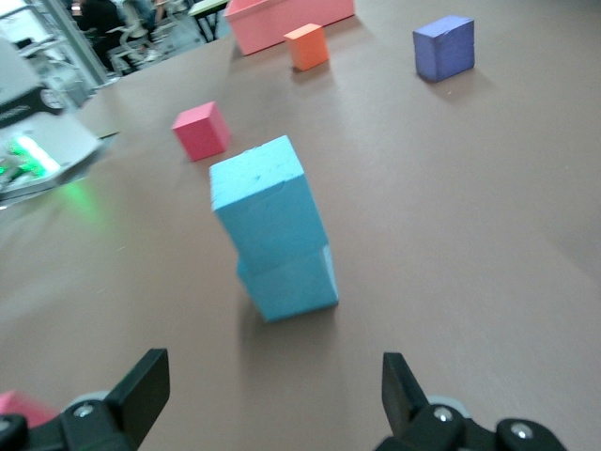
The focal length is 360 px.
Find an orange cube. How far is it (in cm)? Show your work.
Location: (307, 46)
Edge pixels: (301, 27), (314, 64)
Span in the image = √((314 − 301)² + (64 − 27)²) = 39 px
True span ≈ 7.2 cm
Distance from the camera = focal length × true span ÷ span in the image = 360 × 7.2 ÷ 39 = 66.5 cm
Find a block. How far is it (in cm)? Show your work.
Location: (443, 42)
Edge pixels: (415, 49), (473, 48)
Span in the image = √((473 − 415)² + (49 − 48)²) = 58 px
True span ≈ 7.6 cm
Distance from the camera = focal length × true span ÷ span in the image = 360 × 7.6 ÷ 58 = 47.2 cm
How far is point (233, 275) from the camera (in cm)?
35.2
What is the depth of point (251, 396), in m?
0.256
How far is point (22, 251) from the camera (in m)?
0.530
